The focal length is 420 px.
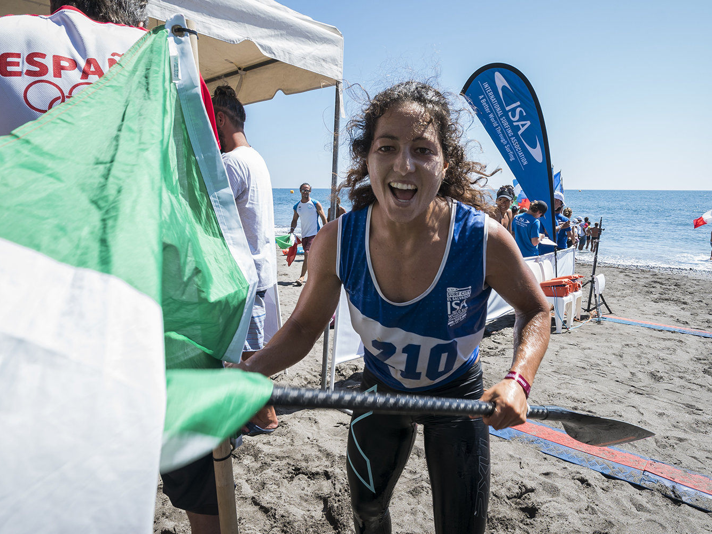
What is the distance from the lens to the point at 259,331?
3.23 meters

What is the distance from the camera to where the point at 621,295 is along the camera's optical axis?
36.2ft

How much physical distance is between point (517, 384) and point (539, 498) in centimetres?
191

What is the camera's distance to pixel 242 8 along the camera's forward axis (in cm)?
314

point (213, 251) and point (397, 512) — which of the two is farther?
point (397, 512)

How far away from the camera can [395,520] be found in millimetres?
2678

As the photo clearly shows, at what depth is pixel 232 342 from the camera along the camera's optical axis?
1270 millimetres

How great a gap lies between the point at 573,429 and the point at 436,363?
0.87m

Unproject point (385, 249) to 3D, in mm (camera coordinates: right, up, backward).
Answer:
(136, 80, -1935)

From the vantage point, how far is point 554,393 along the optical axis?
4.71 metres

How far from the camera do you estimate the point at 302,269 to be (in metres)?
11.2

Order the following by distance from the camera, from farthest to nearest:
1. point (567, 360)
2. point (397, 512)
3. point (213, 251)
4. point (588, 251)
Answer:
point (588, 251) → point (567, 360) → point (397, 512) → point (213, 251)

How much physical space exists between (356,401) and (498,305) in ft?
22.2

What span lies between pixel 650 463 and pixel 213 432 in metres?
3.89

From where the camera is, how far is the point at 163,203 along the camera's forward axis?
1.02m

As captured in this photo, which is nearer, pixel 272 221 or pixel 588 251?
pixel 272 221

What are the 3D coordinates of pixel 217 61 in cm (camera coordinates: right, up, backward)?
(-170, 252, -504)

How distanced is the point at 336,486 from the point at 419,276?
189 centimetres

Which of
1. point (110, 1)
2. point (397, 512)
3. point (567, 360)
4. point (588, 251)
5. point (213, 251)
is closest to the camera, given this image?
point (213, 251)

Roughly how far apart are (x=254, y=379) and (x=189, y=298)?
30cm

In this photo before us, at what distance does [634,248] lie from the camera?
29.0m

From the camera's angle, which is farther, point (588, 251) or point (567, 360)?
point (588, 251)

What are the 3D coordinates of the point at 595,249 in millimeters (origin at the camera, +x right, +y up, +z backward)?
(4263, 311, -7626)
